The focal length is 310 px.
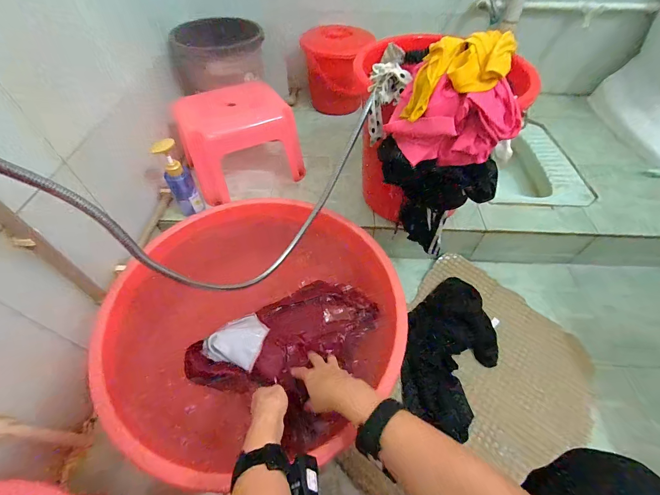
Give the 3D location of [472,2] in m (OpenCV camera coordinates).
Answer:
(0.443, -0.758, 0.949)

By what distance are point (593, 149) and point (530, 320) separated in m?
0.826

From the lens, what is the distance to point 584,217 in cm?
82.7

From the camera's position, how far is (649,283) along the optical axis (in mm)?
851

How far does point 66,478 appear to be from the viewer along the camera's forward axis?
0.563 m

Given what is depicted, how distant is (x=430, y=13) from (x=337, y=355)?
3.822 feet

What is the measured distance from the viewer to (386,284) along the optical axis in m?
0.644

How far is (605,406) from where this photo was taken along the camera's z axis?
645mm

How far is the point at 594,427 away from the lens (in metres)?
0.627

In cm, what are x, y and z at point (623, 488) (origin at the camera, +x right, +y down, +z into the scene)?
(27.4, 22.5, 28.6)

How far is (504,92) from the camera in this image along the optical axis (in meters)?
0.442

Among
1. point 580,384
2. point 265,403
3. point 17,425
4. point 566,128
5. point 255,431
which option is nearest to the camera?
point 255,431

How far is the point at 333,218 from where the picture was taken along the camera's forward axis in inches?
27.69

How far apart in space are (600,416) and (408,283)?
1.560 feet

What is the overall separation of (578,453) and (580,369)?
1.549 feet

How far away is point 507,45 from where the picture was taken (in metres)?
0.431

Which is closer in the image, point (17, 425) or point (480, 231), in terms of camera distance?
point (17, 425)

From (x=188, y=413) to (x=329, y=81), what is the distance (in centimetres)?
101.6

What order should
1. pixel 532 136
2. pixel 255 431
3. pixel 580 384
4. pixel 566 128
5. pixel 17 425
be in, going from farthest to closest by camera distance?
pixel 566 128 > pixel 532 136 > pixel 580 384 > pixel 17 425 > pixel 255 431

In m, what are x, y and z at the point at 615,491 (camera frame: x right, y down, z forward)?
(0.269, 0.230, 0.289)

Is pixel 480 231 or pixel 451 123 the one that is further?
pixel 480 231

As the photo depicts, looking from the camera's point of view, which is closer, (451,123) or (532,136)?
(451,123)

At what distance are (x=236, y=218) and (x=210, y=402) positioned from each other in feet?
1.282
